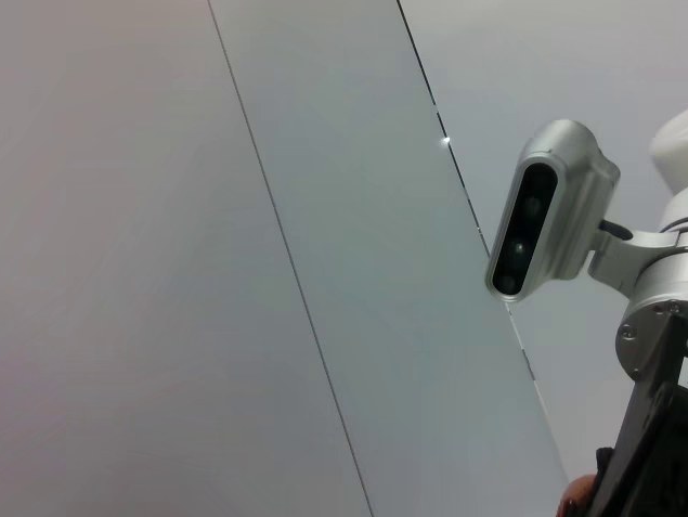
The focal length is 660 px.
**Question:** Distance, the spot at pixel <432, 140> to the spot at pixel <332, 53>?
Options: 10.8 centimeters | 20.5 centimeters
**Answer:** 20.5 centimeters

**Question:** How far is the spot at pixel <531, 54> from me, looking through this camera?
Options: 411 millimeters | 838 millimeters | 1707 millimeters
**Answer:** 838 millimeters

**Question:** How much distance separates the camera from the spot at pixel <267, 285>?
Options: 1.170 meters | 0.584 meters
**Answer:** 0.584 meters

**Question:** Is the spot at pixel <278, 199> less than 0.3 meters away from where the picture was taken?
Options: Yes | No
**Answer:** No

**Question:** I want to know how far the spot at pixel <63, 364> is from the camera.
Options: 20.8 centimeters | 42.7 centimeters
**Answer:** 42.7 centimeters

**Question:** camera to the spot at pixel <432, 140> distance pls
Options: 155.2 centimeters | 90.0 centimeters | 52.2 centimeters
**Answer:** 90.0 centimeters

